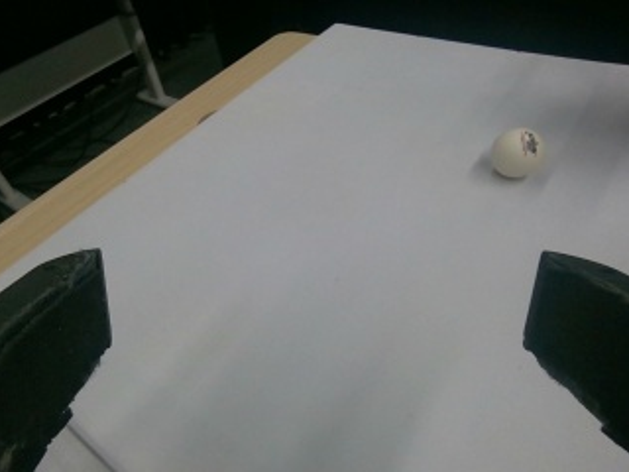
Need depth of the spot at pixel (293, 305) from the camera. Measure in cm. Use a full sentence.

Relative to the camera, the spot at pixel (293, 305) sits at a depth of 29.9 cm.

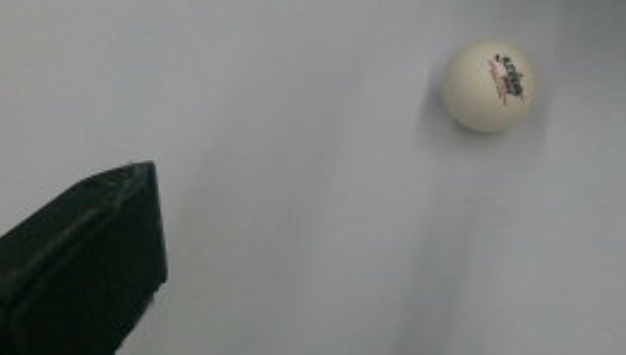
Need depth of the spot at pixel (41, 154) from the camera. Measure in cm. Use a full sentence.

Relative to the camera, the spot at pixel (41, 154) sits at a depth of 27.5 cm.

